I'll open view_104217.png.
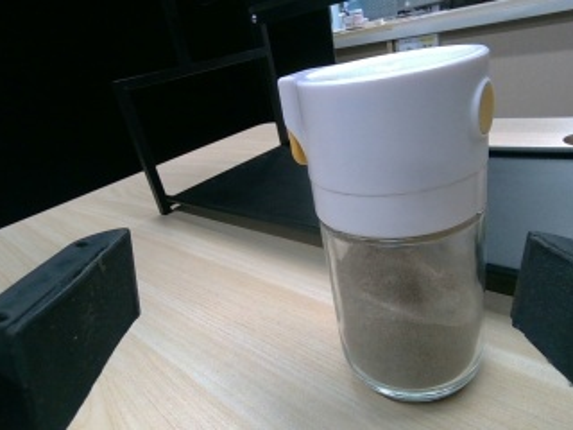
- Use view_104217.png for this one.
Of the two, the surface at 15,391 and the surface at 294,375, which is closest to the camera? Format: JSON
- {"estimate": "surface at 15,391"}
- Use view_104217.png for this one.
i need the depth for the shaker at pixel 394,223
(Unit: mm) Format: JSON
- {"estimate_mm": 132}
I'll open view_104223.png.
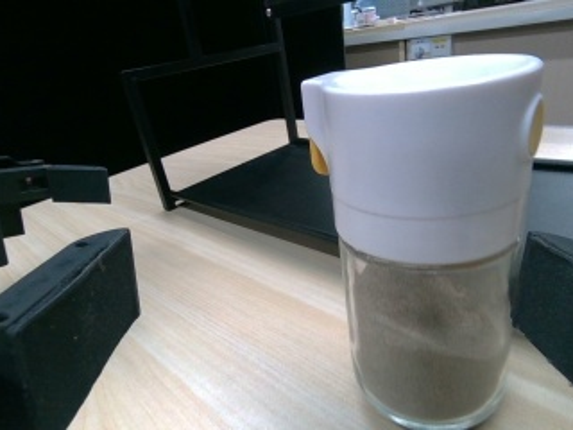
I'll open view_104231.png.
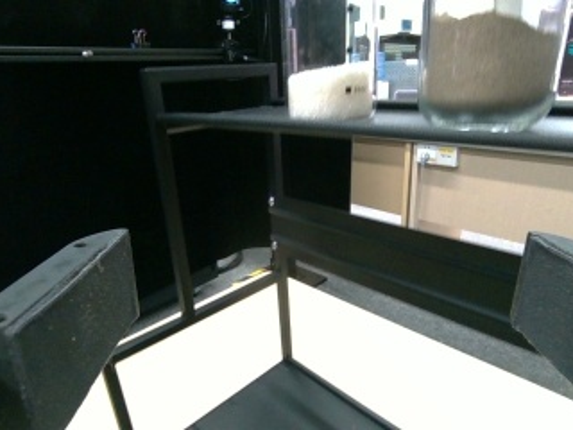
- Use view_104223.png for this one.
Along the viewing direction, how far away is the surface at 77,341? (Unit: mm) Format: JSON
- {"estimate_mm": 70}
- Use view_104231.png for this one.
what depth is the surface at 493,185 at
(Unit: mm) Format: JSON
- {"estimate_mm": 1455}
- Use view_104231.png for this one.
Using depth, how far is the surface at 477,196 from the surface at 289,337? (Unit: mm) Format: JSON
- {"estimate_mm": 1267}
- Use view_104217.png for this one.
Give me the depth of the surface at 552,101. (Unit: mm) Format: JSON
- {"estimate_mm": 1379}
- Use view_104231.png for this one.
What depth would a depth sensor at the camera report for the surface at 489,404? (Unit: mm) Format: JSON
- {"estimate_mm": 411}
